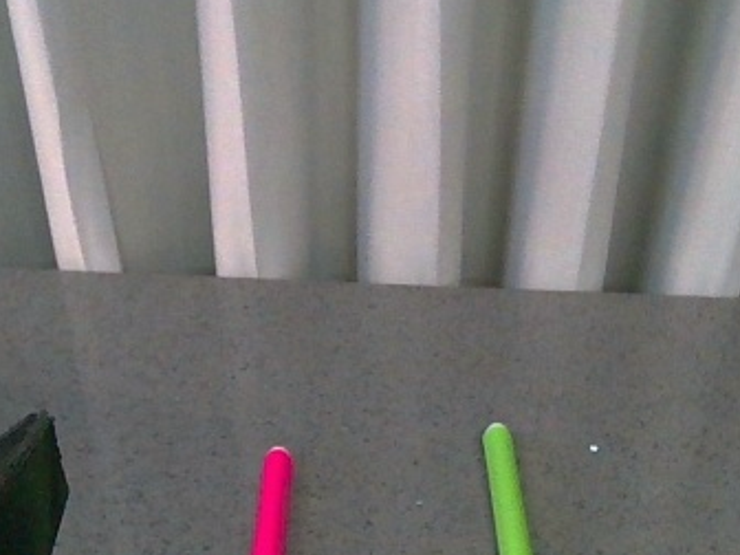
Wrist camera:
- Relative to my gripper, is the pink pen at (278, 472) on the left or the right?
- Left.
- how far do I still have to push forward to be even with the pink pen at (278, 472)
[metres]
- Roughly 0.258m.
